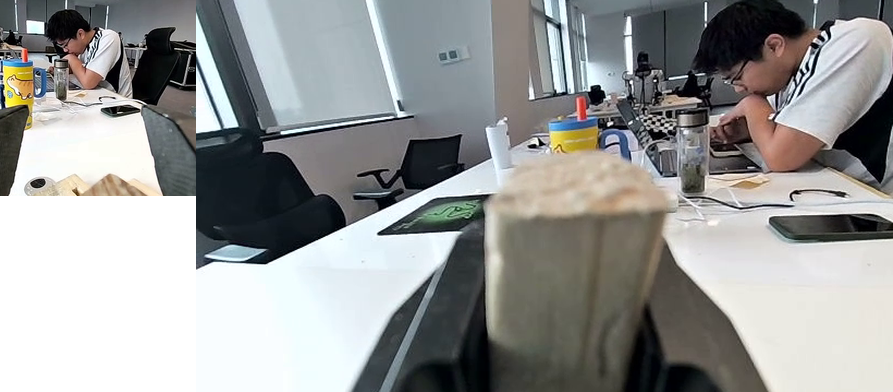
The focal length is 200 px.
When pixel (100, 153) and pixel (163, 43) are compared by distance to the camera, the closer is pixel (100, 153).
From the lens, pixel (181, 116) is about 7.4 cm away.
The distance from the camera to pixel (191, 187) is 6.1 cm.
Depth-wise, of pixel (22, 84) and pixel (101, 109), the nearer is pixel (22, 84).
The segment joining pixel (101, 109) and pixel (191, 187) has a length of 70.9 cm.
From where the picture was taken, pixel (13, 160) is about 8.1 cm away.
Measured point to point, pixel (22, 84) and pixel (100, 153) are 27.7 cm apart.
